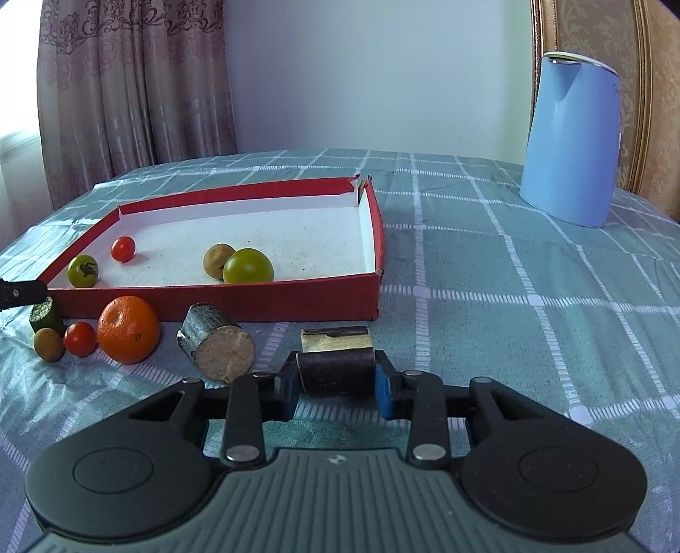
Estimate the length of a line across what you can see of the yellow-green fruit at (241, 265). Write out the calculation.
True size ≈ 3.4 cm
Endpoints: (224, 265), (272, 265)
Apparent size = 272 − 224 = 48 px
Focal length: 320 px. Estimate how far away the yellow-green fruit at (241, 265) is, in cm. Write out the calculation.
Depth = focal length × true size ÷ apparent size = 320 × 3.4 ÷ 48 = 22.7 cm
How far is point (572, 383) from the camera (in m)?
0.144
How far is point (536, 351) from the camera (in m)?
0.169
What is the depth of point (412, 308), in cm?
21.1
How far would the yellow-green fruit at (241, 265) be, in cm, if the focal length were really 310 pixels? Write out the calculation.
Depth = focal length × true size ÷ apparent size = 310 × 3.4 ÷ 48 = 22.0 cm
